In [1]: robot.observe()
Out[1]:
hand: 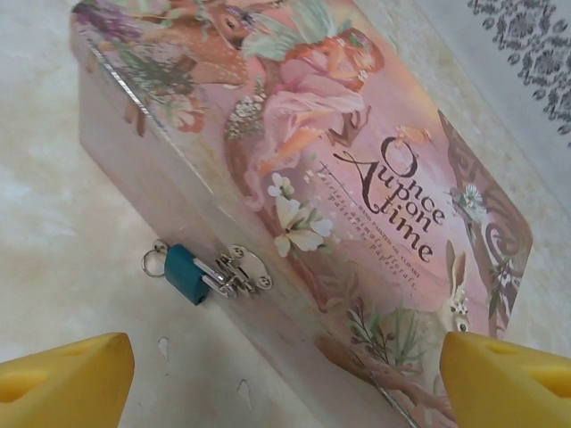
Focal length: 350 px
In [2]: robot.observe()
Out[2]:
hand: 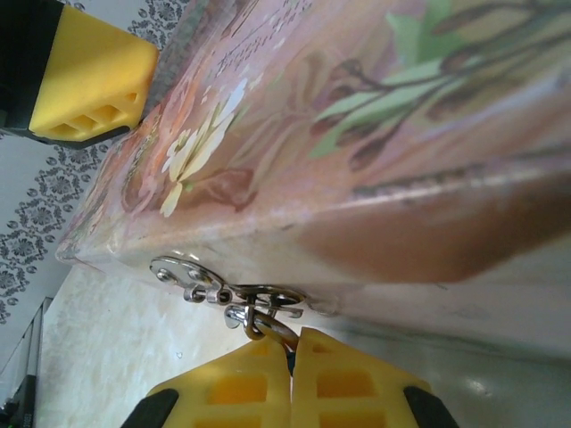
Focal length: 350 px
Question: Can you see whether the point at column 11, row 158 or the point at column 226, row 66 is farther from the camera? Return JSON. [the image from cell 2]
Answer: {"estimate": "point at column 11, row 158"}

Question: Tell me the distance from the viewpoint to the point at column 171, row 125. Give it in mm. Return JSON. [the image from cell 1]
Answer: {"estimate_mm": 134}

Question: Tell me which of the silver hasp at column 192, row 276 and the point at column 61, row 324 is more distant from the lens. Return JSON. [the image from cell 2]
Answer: {"estimate": "point at column 61, row 324"}

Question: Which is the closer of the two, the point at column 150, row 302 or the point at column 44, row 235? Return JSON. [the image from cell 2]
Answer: {"estimate": "point at column 150, row 302"}

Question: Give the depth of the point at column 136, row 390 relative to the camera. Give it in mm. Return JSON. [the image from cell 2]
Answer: {"estimate_mm": 223}

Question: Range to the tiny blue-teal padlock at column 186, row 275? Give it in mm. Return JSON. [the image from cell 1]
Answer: {"estimate_mm": 175}

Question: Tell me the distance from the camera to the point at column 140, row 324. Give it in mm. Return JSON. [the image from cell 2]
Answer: {"estimate_mm": 265}

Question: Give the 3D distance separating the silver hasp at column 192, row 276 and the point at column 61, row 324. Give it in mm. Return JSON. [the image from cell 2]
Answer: {"estimate_mm": 473}

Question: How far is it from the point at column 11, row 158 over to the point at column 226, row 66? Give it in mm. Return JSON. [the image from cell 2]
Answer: {"estimate_mm": 623}

